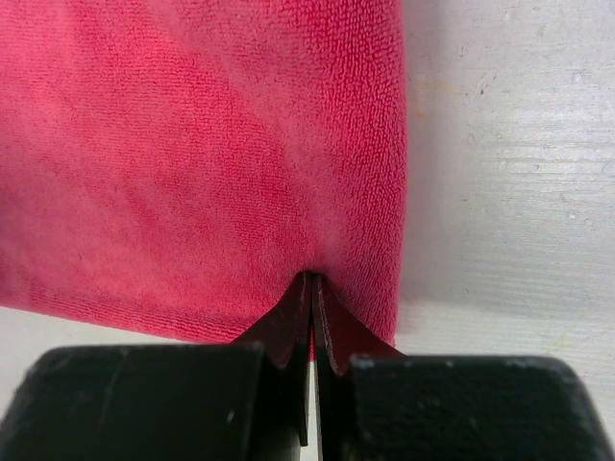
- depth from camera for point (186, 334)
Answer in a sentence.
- Along the camera's viewing axis, point (186, 334) is 6.8 inches out.
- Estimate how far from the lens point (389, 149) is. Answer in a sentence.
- Measured from the camera, point (389, 149) is 4.4 inches away.
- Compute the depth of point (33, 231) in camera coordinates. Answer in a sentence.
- The depth of point (33, 231) is 6.5 inches.
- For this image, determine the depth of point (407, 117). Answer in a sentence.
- Point (407, 117) has a depth from the camera of 4.5 inches.
